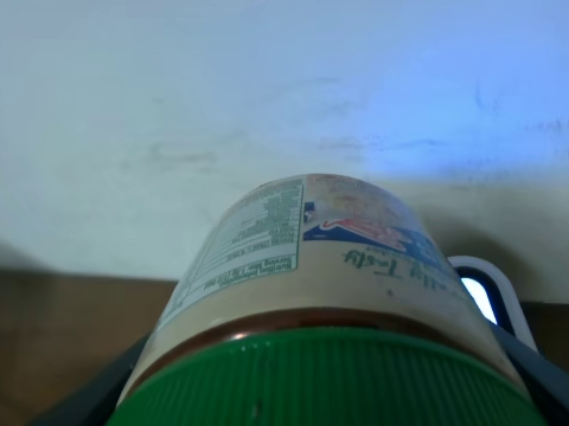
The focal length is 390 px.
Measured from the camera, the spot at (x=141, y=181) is 11.8 in away.
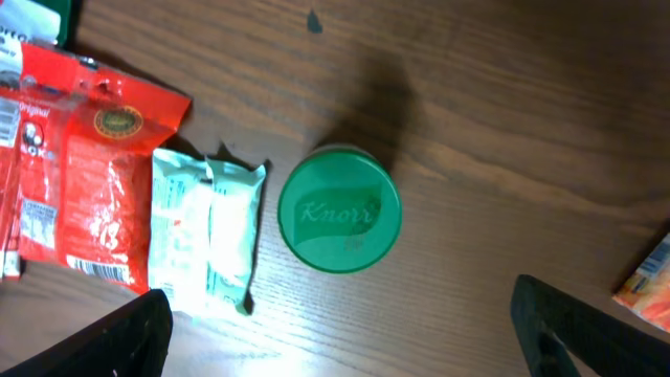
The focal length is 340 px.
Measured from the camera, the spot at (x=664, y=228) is 10.2 in away.
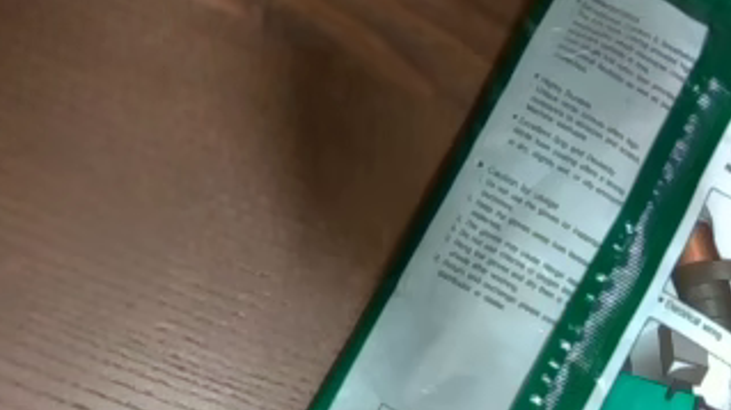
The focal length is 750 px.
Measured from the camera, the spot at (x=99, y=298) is 9.2 in away.
